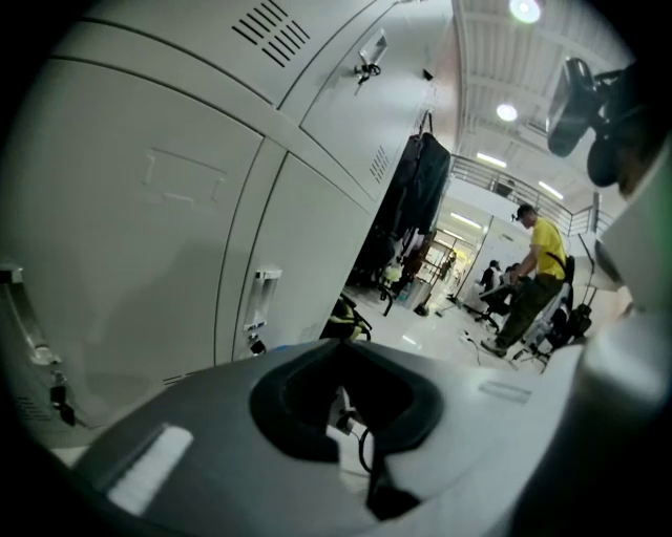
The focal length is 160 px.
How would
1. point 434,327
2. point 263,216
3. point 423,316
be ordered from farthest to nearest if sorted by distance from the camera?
point 423,316, point 434,327, point 263,216

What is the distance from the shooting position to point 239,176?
4.90 inches

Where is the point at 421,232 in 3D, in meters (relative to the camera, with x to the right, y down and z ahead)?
(0.625, -0.244, 1.080)

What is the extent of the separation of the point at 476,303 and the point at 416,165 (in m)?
2.886

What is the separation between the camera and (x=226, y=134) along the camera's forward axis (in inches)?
3.72

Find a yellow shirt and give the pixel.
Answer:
(547, 243)

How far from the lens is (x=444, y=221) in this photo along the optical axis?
3.160 m

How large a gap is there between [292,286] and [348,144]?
24.8cm

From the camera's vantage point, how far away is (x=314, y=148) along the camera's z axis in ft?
0.559

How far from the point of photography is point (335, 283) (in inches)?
15.41

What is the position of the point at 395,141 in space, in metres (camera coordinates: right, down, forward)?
(0.136, -0.292, 0.303)

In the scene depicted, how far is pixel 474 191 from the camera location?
105.94 inches

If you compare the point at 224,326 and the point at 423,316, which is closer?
the point at 224,326

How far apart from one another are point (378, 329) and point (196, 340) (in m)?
0.877

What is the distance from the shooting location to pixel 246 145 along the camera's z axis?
11.3cm

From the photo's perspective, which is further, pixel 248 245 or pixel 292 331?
pixel 292 331

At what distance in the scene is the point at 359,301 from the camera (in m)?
1.094

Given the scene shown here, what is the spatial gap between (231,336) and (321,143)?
11.69 inches
